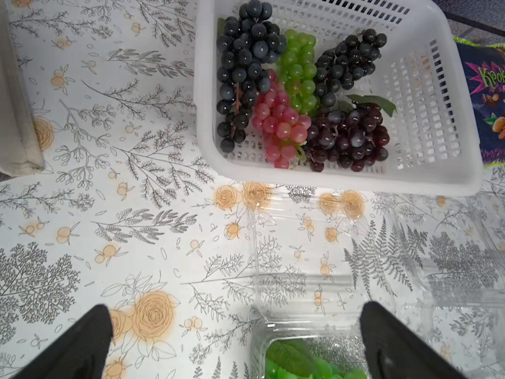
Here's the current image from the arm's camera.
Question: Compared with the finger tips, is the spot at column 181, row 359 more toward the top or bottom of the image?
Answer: bottom

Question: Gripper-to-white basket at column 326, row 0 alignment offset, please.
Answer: 128 mm right, 119 mm up

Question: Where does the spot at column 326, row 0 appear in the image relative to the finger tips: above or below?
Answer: above

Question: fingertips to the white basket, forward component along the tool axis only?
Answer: 344 mm

